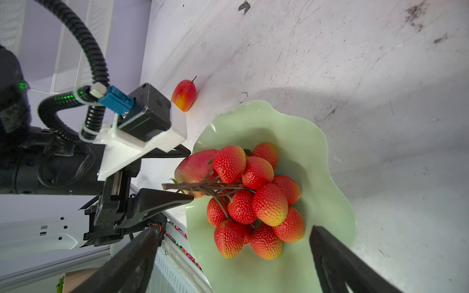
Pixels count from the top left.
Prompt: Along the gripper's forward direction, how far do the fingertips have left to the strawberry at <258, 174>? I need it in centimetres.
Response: 8.9

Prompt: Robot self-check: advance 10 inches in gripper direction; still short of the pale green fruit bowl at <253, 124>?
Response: no

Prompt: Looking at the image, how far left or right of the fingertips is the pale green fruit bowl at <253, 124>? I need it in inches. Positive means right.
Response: 1.3

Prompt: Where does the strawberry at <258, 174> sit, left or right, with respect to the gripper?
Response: right

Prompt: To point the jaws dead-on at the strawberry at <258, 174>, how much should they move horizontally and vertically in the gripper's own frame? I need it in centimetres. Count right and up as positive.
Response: [3.2, -2.7]

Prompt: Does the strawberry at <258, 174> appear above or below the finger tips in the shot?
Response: above

